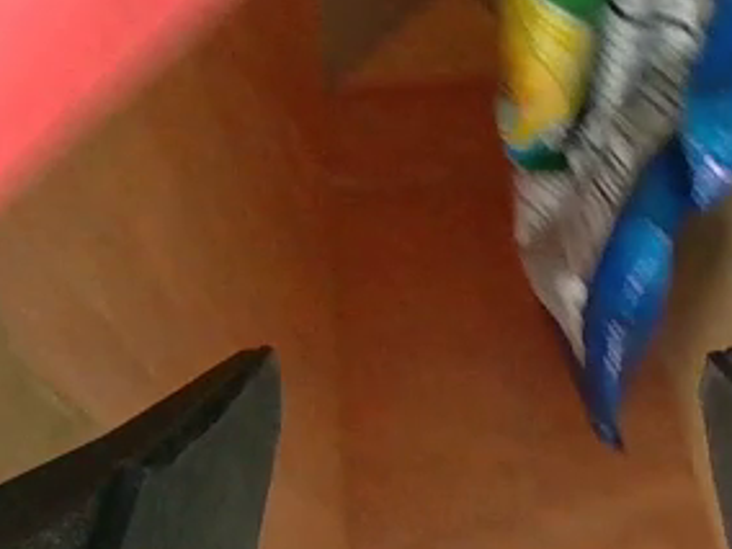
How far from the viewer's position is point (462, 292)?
1.128 ft

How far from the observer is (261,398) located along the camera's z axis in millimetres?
143

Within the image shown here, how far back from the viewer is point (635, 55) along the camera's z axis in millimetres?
246

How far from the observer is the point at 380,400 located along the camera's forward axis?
31.9 centimetres

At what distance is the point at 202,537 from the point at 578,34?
0.603 ft

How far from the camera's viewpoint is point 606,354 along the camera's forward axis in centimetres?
28.8

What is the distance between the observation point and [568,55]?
10.37 inches

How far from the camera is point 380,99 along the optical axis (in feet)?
1.276

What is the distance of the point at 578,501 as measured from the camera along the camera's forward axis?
11.70 inches

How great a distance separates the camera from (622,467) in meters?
0.302

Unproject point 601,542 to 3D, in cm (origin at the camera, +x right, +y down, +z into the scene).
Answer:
(6.9, 7.8, 28.9)

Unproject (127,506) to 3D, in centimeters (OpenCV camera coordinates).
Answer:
(-2.1, 2.1, 9.4)

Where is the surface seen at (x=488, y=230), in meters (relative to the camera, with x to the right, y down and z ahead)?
(0.044, -0.016, 0.360)
